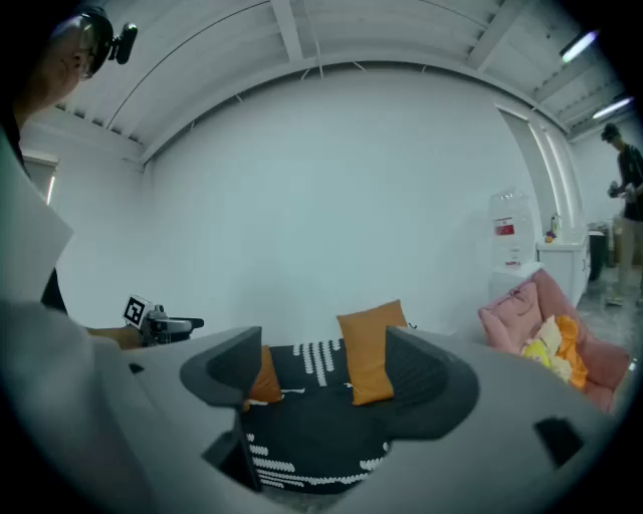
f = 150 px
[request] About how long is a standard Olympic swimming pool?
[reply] A standard Olympic swimming pool is 50 metres long.
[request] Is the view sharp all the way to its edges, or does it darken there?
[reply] The view darkens to black at the corners, as is common with a fisheye lens.
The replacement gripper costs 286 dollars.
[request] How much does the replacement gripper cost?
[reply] The replacement gripper costs 286 dollars.
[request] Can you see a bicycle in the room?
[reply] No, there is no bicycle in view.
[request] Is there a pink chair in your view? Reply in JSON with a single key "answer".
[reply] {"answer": "yes"}
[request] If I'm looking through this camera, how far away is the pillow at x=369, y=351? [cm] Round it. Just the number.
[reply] 69
